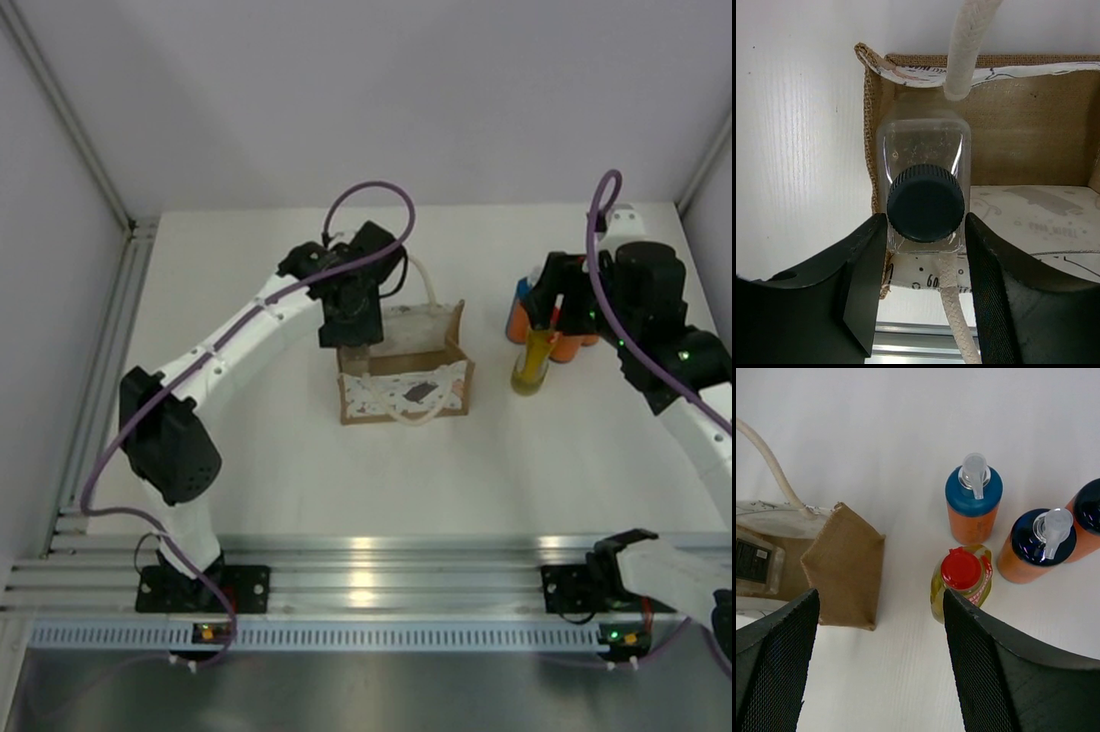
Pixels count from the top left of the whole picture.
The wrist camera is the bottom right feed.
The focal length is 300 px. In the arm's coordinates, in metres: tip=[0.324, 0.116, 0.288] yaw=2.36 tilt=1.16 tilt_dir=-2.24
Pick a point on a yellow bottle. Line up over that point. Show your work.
Yellow bottle: pixel (962, 580)
Going straight down, the gripper lands at: (931, 621)
Offset right in the picture ~ 0.042 m
Offset up in the picture ~ 0.018 m
Picture right, in the arm's axes = (cos(yaw), sin(yaw)) = (cos(2.36), sin(2.36)) = (-0.710, 0.704)
Picture up, in the arm's axes = (-sin(yaw), cos(yaw)) = (-0.704, -0.710)
Move = offset right * picture right + offset up * picture up = 0.042 * (-0.710, 0.704) + 0.018 * (-0.704, -0.710) = (-0.042, 0.017) m
Target = tip + move = (0.324, 0.116) + (-0.042, 0.017) = (0.282, 0.133) m
Distance to move = sqrt((-0.042)**2 + 0.017**2) = 0.045 m
Lined up to begin with (within 0.02 m)? 0.045 >= 0.02, so no
